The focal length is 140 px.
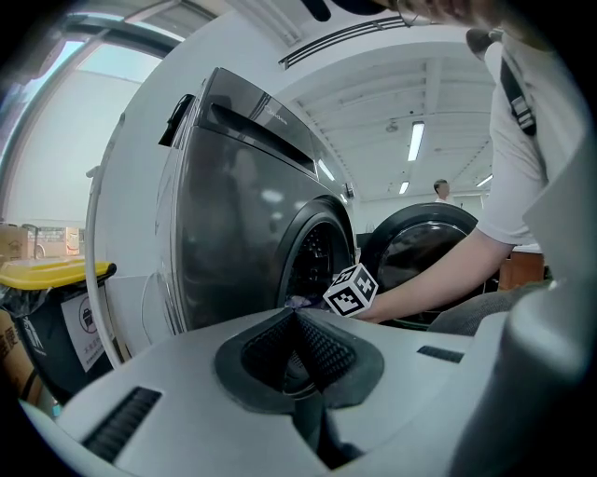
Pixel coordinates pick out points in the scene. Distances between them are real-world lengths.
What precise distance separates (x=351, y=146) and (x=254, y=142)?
319.7cm

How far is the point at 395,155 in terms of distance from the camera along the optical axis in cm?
248.7

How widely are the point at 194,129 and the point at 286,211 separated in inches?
5.23

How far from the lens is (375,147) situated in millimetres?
2405

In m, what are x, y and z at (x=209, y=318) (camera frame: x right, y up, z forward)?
(-0.073, -0.065, 0.099)

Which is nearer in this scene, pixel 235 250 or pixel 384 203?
pixel 235 250

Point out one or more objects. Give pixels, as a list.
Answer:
- yellow-lidded bin [42,275]

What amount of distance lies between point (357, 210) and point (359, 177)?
1811 millimetres

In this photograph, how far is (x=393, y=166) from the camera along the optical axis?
2.95 m

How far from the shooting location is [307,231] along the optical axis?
0.24 meters

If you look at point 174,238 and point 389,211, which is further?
point 389,211

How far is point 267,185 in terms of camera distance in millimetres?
151

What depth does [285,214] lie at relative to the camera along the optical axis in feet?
0.57

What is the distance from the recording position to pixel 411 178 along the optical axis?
3.30m

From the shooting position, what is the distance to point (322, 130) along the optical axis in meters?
2.10

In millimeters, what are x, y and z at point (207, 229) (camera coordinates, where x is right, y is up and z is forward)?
(-72, 9, 103)

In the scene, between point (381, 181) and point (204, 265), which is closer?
point (204, 265)

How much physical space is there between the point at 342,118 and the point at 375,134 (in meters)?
0.76
